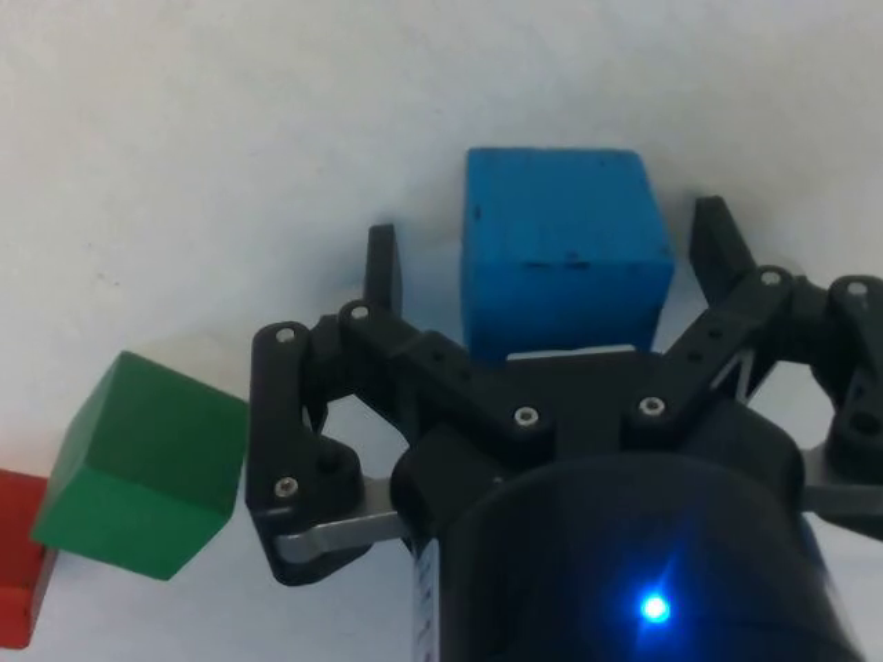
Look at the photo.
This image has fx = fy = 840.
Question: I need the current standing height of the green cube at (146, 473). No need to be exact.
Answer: About 2 inches.

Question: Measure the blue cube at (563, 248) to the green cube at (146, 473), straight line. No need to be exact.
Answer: About 6 inches.

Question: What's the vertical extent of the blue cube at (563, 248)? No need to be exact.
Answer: About 2 inches.

